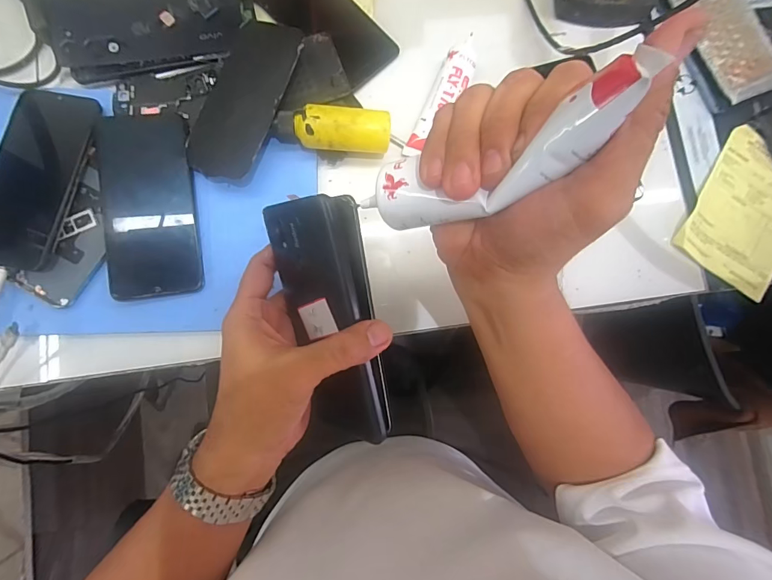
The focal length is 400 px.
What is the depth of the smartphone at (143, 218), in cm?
34.1
